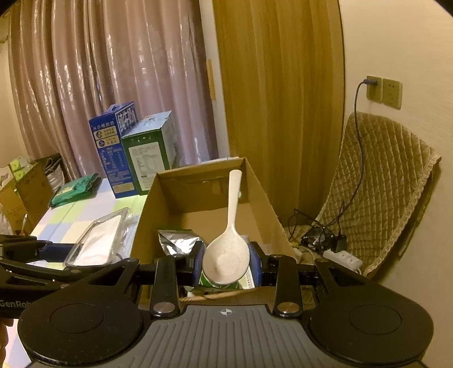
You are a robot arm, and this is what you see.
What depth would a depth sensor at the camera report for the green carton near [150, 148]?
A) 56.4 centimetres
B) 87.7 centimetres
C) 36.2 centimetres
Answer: A
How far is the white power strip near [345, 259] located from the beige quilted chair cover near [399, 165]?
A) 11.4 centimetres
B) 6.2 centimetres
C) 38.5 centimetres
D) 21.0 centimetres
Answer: C
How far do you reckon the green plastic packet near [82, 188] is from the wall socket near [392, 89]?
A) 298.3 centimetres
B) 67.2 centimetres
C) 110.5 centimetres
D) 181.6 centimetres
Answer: C
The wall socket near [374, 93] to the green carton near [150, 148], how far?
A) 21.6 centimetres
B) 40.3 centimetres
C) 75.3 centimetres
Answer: C
